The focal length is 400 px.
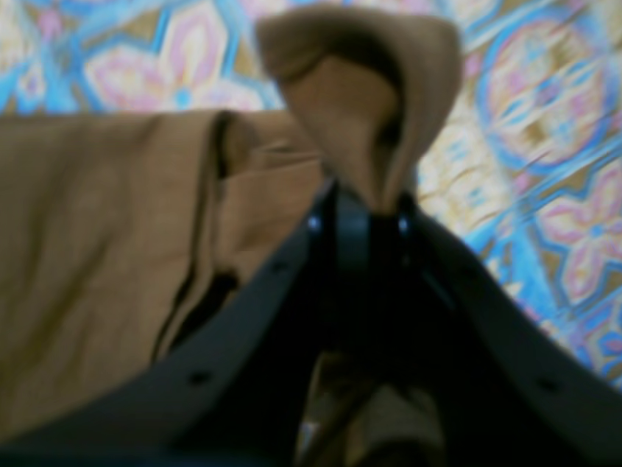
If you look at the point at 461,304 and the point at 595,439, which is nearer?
the point at 595,439

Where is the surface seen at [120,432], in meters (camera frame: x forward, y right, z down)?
(0.051, -0.022, 0.023)

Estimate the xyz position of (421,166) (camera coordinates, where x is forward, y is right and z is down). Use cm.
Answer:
(21.5, 6.1, -3.7)

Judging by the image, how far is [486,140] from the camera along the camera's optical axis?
215 millimetres

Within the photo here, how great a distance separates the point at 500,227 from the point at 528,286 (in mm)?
42

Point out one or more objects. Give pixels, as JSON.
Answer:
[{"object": "shirt", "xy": [48, 263]}]

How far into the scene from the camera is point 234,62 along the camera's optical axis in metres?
0.204

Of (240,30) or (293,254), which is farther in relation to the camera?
(240,30)

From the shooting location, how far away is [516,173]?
21.9cm

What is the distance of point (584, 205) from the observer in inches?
8.80

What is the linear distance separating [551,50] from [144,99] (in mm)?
217

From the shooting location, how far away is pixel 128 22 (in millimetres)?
199

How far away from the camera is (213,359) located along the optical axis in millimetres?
64

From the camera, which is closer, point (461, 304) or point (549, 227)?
point (461, 304)

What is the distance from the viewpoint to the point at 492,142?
0.707ft

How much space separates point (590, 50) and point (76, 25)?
0.876ft

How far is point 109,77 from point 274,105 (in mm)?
77

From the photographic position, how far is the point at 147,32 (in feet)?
0.655
